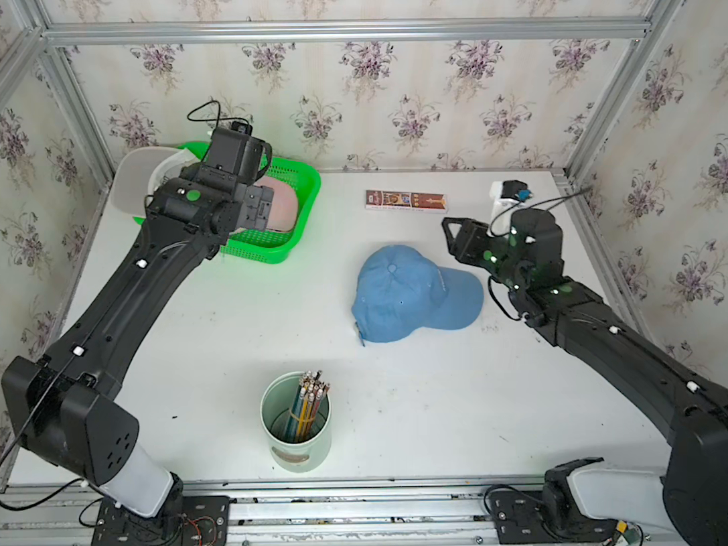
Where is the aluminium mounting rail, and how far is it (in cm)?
(352, 519), 75.8 cm
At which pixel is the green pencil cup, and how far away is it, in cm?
(302, 457), 72.5 cm
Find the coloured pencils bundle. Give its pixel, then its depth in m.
(313, 388), 0.699 m
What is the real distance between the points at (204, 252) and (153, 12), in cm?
64.8
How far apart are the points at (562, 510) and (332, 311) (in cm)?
48.7
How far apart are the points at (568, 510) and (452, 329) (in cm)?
35.4
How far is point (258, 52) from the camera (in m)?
1.03
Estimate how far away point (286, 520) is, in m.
0.76
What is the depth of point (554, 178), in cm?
123.4
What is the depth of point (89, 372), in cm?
42.3
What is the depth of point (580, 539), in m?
0.73
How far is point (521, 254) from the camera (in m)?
0.66
